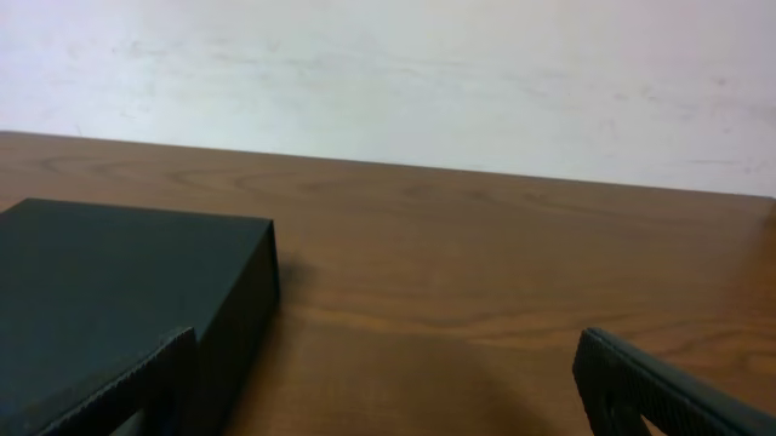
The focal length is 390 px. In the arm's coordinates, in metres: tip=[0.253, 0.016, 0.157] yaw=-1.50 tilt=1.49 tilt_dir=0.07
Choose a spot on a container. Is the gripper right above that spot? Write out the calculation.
Container: pixel (109, 291)
Where the gripper would land: below the picture
Error right in the picture ≈ -0.163 m
Error up in the picture ≈ 0.115 m
Picture right, in the arm's axes = (cos(yaw), sin(yaw)) = (cos(-1.50), sin(-1.50)) = (0.071, -0.997)
Picture up, in the arm's axes = (-sin(yaw), cos(yaw)) = (0.997, 0.071)
Move = error right × picture right + error up × picture up = -0.163 × (0.071, -0.997) + 0.115 × (0.997, 0.071) = (0.103, 0.171) m
New position = tip + move = (0.253, 0.016) + (0.103, 0.171) = (0.356, 0.187) m
Distance to move = √(0.103² + 0.171²) = 0.200 m
Lined up (within 0.02 m)? 0.200 ≥ 0.02, so no
